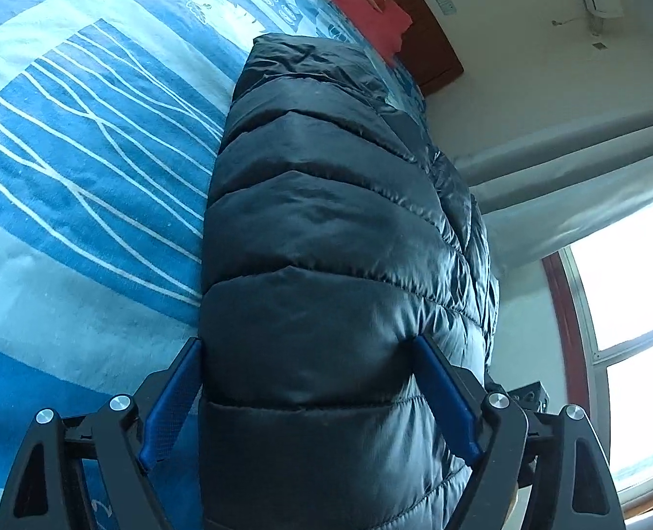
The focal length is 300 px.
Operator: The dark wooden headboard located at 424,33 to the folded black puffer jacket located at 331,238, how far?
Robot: 1768 millimetres
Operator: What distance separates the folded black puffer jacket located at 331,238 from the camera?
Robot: 110 millimetres
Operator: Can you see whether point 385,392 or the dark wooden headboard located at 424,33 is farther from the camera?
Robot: the dark wooden headboard located at 424,33
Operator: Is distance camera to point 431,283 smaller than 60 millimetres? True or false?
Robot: false
